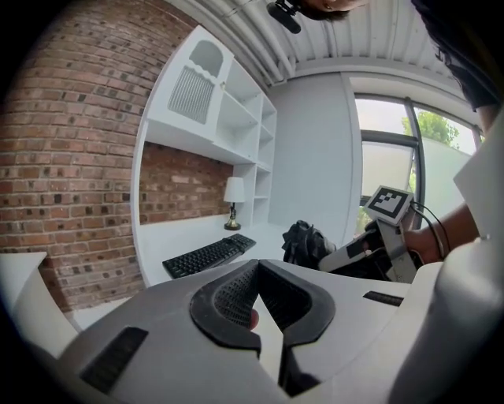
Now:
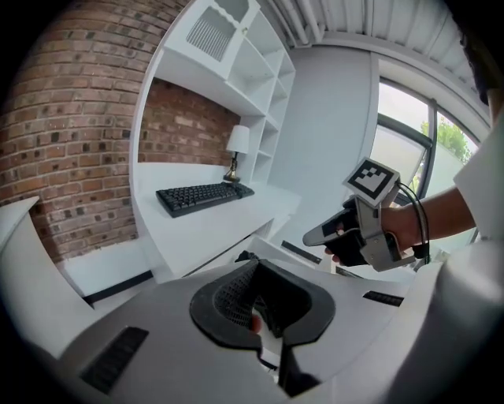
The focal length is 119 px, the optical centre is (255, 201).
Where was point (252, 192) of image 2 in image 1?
[253, 243]
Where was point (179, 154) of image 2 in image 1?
[179, 210]
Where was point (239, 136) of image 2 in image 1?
[234, 187]
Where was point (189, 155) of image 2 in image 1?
[189, 210]
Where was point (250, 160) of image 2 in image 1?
[247, 206]
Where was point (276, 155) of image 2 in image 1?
[272, 196]
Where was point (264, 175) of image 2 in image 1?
[264, 217]
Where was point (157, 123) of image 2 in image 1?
[155, 184]
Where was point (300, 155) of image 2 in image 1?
[295, 190]
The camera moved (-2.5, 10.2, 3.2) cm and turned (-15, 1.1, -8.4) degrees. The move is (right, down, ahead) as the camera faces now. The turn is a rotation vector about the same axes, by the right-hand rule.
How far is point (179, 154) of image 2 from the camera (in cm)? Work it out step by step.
Same point in image 1: (179, 210)
Lens distortion: too large to triangulate
Depth by eye ≈ 65.9 cm
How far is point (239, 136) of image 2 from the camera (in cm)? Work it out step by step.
Same point in image 1: (234, 187)
Lens distortion: too large to triangulate
Depth by eye ≈ 72.9 cm
